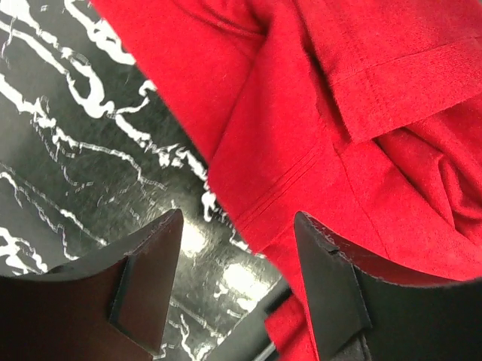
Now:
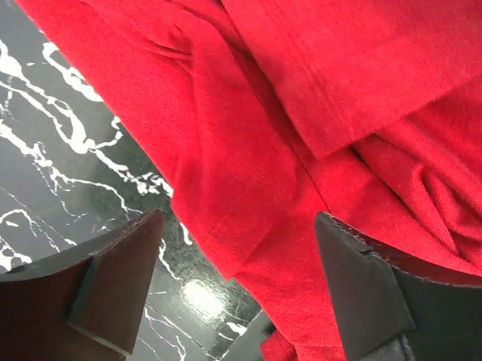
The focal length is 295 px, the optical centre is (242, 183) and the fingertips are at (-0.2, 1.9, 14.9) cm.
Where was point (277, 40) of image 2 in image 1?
[337, 32]
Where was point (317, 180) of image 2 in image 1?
[347, 162]
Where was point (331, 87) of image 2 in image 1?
[379, 82]
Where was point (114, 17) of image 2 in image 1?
out of view
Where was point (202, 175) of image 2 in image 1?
[245, 151]
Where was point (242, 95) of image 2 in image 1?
[300, 79]
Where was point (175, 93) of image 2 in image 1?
[223, 66]
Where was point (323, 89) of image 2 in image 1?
[371, 83]
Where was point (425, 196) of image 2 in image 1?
[439, 182]
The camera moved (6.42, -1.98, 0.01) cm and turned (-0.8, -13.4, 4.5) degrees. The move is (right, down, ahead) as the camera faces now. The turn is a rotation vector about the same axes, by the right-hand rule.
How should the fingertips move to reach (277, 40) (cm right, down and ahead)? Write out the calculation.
Match in image 1: (337, 32)
Lens distortion: small
Without the rotation = (337, 32) rotated by (0.8, 13.4, -4.5) degrees = (408, -1)
Shift in x = 408 - 277 = 131 px
Pixels from centre = 408 - 242 = 166 px
Depth = (focal length · move right - pixels from centre · move ahead) / shift = (295 · 6.42 - 166 · 0.01) / 131 = (1893.9 - 1.66) / 131 = 1892.24 / 131 = 14.4 cm
Right of the camera = (x - centre x) · depth / focal length = (277 - 242) · 14.4 / 295 = 1.7 cm
Down from the camera = (y - centre y) · depth / focal length = (40 - 183) · 14.4 / 295 = -7.0 cm
Offset = (right, down, depth) - fingertips = (1.7, -7.0, 14.4) - (-0.2, 1.9, 14.9) = (1.9, -8.9, -0.5) cm
Between the fingers? no
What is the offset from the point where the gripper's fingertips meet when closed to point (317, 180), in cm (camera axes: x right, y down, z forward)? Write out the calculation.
Match in image 1: (347, 162)
Lens distortion: small
Without the rotation = (347, 162) rotated by (0.8, 13.4, -4.5) degrees = (431, 143)
Shift in x = 431 - 317 = 114 px
Pixels from centre = 431 - 242 = 189 px
Depth = (focal length · move right - pixels from centre · move ahead) / shift = (295 · 6.42 - 189 · 0.01) / 114 = (1893.9 - 1.89) / 114 = 1892.01 / 114 = 16.6 cm
Right of the camera = (x - centre x) · depth / focal length = (317 - 242) · 16.6 / 295 = 4.2 cm
Down from the camera = (y - centre y) · depth / focal length = (180 - 183) · 16.6 / 295 = -0.2 cm
Offset = (right, down, depth) - fingertips = (4.2, -0.2, 16.6) - (-0.2, 1.9, 14.9) = (4.4, -2.1, 1.7) cm
Between the fingers? no
